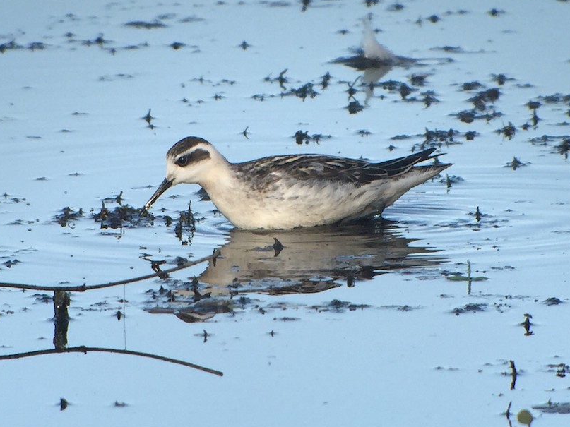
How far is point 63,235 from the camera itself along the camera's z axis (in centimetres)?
998

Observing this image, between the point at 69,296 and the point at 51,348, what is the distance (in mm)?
901

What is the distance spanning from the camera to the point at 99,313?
819 centimetres

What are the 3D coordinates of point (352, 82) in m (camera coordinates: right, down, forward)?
(0.72, -1.40, 14.35)

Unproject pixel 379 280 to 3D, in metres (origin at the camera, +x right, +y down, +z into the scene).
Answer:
(0.63, 0.45, 8.91)

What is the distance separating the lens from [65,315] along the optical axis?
7.66 metres

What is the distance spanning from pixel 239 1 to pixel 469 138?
241 inches

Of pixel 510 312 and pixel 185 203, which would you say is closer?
pixel 510 312

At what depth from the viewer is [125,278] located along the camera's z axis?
8910mm

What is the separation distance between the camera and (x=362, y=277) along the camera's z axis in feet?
29.6

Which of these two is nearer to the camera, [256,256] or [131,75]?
[256,256]

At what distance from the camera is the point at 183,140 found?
10.5 meters

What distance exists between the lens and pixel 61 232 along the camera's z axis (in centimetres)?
1006

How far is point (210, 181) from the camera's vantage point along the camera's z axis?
10477 mm

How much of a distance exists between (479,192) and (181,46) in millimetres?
5732

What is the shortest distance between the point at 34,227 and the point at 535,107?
5502 millimetres

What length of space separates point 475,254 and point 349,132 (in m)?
3.54

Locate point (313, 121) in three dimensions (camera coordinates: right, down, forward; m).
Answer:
(0.28, -0.90, 13.14)

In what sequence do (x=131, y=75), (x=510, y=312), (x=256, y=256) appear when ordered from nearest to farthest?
(x=510, y=312) → (x=256, y=256) → (x=131, y=75)

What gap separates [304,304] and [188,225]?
7.84 ft

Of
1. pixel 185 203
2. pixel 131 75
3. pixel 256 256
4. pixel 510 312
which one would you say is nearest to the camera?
pixel 510 312

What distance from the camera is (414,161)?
10702mm
